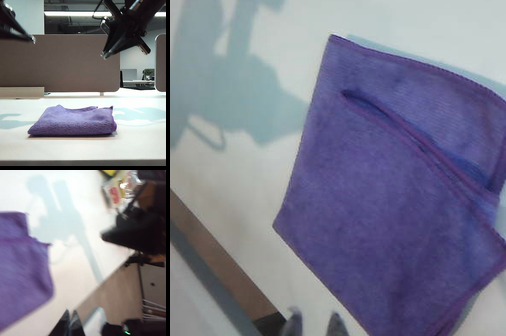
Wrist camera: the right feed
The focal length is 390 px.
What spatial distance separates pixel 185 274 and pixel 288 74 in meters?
0.274

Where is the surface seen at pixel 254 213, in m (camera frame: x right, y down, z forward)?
(-0.076, 0.041, 0.358)

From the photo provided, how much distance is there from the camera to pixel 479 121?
0.673 feet

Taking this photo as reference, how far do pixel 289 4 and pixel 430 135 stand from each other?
0.557ft

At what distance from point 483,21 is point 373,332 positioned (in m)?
0.201

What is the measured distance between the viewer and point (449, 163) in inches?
8.44

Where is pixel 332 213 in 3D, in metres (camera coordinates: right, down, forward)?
(-0.004, 0.032, 0.272)

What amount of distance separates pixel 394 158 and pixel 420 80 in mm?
49

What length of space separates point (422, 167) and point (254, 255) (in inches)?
8.01

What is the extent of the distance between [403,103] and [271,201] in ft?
0.525

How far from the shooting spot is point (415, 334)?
0.225 m

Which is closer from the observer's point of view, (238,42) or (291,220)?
(291,220)

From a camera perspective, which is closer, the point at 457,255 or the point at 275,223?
the point at 457,255

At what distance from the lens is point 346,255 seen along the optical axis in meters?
0.266

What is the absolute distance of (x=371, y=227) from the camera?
0.838 feet

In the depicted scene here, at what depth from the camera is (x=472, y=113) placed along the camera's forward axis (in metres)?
0.205

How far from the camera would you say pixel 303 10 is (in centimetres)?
30.3

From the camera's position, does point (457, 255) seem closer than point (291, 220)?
Yes

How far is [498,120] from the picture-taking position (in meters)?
0.196

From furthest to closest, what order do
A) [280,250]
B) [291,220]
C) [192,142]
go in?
[192,142], [280,250], [291,220]

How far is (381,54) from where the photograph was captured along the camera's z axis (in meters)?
0.243

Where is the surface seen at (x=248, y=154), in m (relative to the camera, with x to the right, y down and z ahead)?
(-0.082, -0.012, 0.358)

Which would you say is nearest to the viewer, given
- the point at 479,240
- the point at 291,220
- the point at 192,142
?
the point at 479,240
